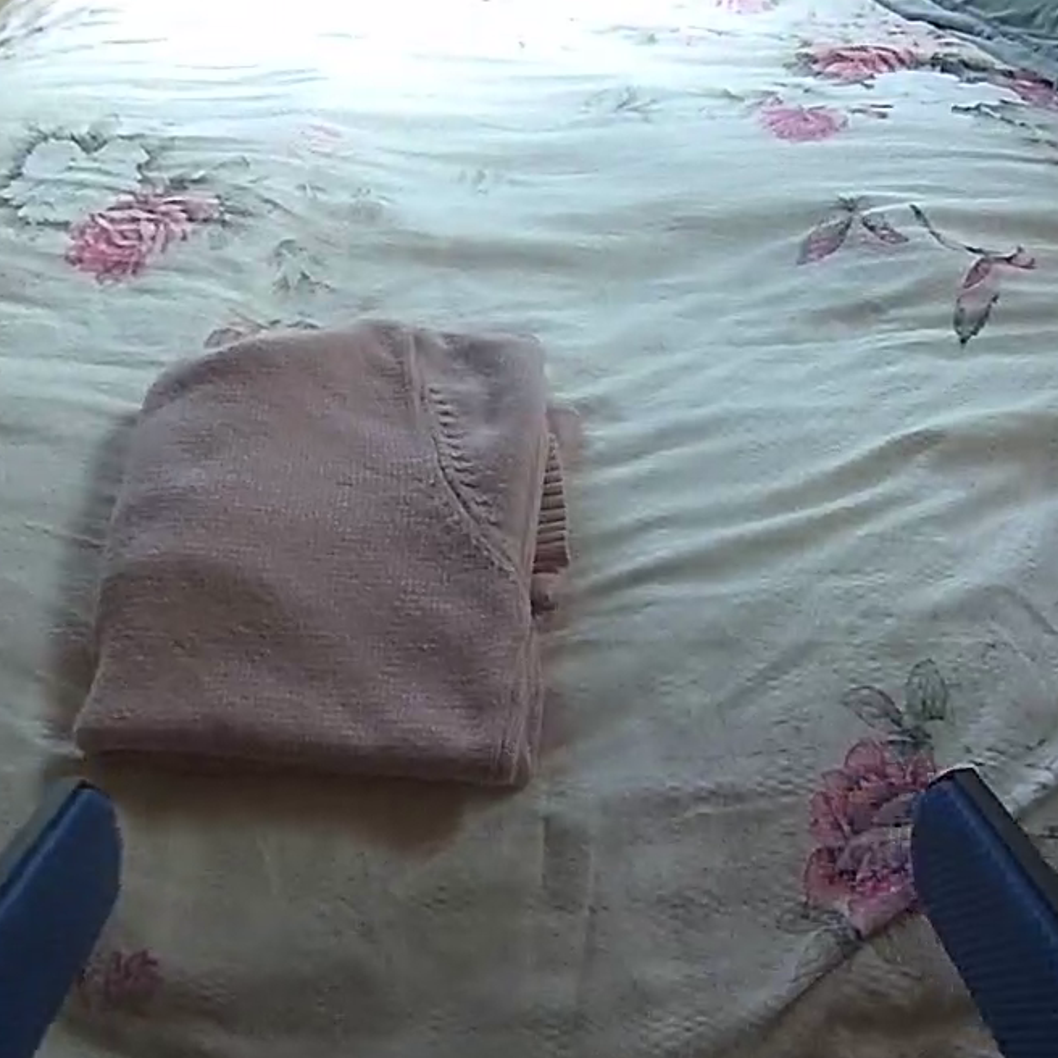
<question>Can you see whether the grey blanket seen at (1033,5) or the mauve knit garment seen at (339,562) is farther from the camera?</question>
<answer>grey blanket</answer>
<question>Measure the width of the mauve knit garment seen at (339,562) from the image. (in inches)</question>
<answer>9.1</answer>
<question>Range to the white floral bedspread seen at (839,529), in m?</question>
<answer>0.497</answer>
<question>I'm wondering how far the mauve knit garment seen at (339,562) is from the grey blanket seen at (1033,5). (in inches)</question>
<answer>44.9</answer>
